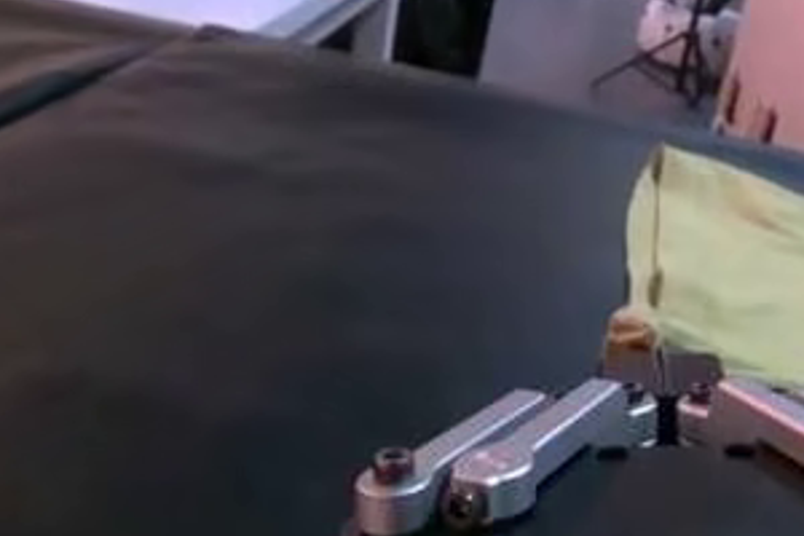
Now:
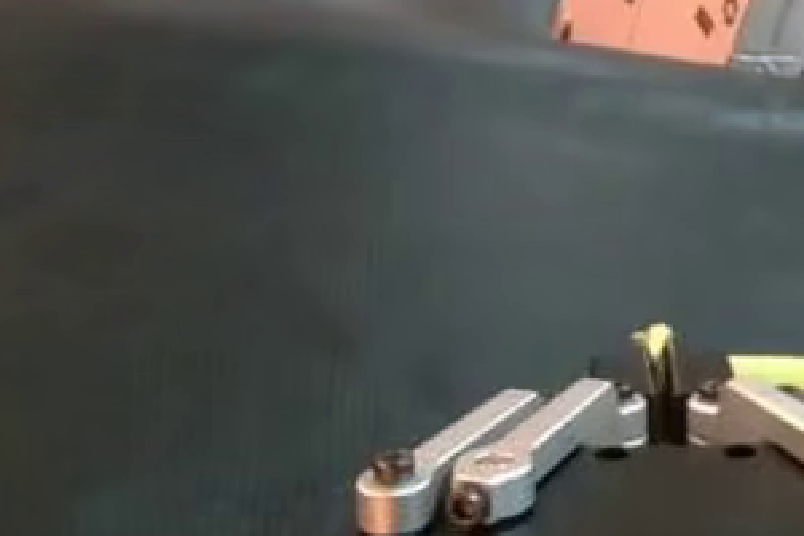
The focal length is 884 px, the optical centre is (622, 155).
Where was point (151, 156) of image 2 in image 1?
[448, 139]
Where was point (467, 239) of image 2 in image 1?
[615, 189]
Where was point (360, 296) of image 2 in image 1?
[557, 199]
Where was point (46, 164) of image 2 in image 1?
[399, 135]
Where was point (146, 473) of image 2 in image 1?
[459, 233]
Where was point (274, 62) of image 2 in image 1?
[507, 113]
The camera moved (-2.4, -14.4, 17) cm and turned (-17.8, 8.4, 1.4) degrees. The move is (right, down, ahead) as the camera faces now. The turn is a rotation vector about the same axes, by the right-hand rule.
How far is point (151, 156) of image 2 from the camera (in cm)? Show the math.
Same point in image 1: (448, 139)
Lens distortion: small
With the camera's turn undone = (448, 139) rotated by (17.8, -8.4, -1.4) degrees = (289, -147)
Shift in y = -147 - 156 = -303 px
Pixels from centre = -147 - 155 = -302 px
Depth = (focal length * move down - pixels from centre * move ahead) / shift = (884 * (-14.4) - (-302) * 17) / (-303) = (-12729.6 - (-5134)) / (-303) = -7595.6 / (-303) = 25.1 cm
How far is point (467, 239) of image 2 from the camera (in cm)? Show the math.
Same point in image 1: (615, 189)
Lens distortion: small
With the camera's turn undone = (615, 189) rotated by (17.8, -8.4, -1.4) degrees = (478, -92)
Shift in y = -92 - 239 = -331 px
Pixels from centre = -92 - 155 = -247 px
Depth = (focal length * move down - pixels from centre * move ahead) / shift = (884 * (-14.4) - (-247) * 17) / (-331) = (-12729.6 - (-4199)) / (-331) = -8530.6 / (-331) = 25.8 cm
